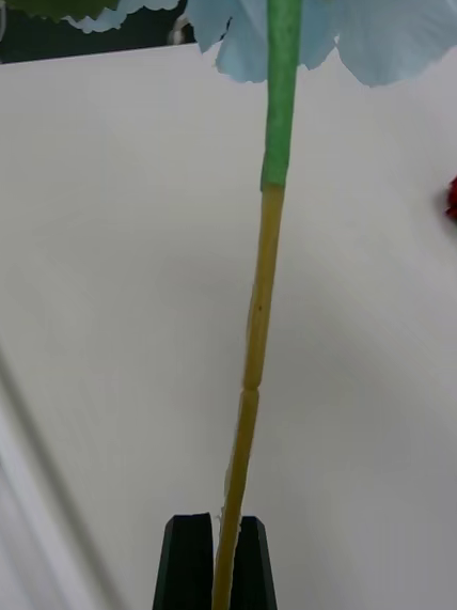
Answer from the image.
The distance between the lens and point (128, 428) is 318 mm.
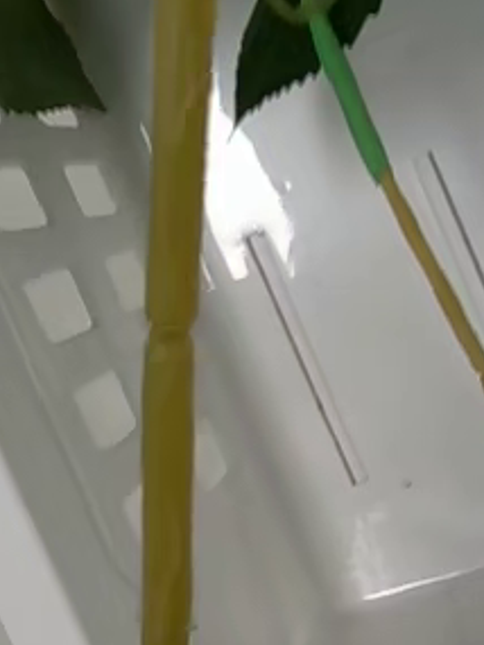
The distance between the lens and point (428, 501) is 244 mm.
